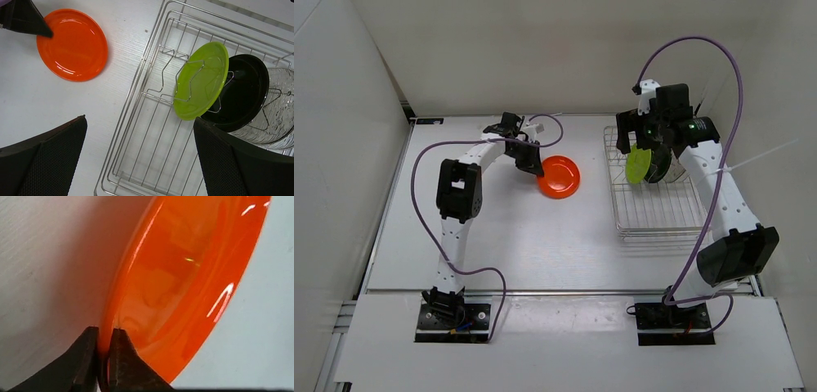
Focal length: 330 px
gripper has to go right for the orange plate at (x=198, y=246)? Return a boolean.
True
Please report the distance between the lens and the orange plate at (x=198, y=246). Roughly is fine. Answer in a sentence.
By my estimate, the orange plate at (x=198, y=246) is 191 millimetres from the camera.
